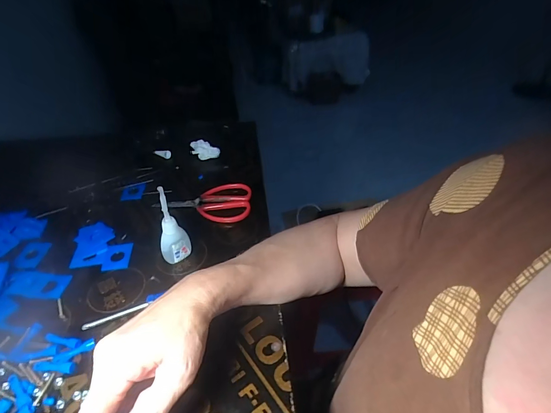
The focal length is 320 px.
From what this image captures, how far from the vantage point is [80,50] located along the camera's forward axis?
0.578 m

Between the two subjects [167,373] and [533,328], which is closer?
[533,328]

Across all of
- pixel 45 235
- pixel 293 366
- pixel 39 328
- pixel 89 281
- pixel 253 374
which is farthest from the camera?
pixel 293 366

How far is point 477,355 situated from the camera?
0.619 feet

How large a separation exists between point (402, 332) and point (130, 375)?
0.664 ft

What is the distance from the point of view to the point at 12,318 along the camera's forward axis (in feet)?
1.148

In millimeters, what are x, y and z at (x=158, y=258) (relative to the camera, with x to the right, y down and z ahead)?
(-148, 66, 407)

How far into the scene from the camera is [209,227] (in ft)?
1.471

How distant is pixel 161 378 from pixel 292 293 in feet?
0.502

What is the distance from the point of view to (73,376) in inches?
11.85

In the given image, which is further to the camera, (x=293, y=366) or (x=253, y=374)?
(x=293, y=366)

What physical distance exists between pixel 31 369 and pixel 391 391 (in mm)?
325

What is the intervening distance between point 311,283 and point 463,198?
0.575 feet

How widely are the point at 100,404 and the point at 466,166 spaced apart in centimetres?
32.2

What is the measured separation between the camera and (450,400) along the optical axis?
19.3cm

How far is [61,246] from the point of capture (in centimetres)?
43.5

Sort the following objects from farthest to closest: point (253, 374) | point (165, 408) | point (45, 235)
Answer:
point (45, 235) > point (253, 374) > point (165, 408)

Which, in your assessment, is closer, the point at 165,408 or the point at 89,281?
the point at 165,408

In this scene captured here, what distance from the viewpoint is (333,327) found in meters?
0.973

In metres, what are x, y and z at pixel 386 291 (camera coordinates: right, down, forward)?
(0.108, 0.082, 0.312)

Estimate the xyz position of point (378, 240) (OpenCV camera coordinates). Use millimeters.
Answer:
(104, 34, 326)

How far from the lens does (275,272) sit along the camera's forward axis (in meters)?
0.327

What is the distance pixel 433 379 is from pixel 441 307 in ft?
0.154
